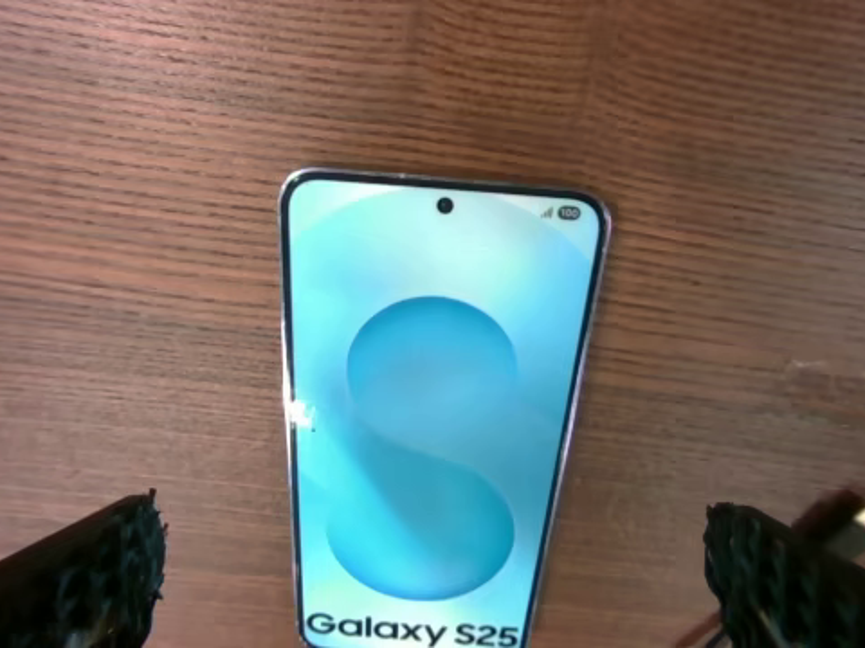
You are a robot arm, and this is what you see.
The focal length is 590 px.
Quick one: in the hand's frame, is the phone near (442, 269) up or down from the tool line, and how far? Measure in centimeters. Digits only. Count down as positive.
-2.7

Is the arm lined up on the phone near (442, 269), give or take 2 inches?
Yes

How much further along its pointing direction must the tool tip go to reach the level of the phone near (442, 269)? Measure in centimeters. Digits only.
5.1

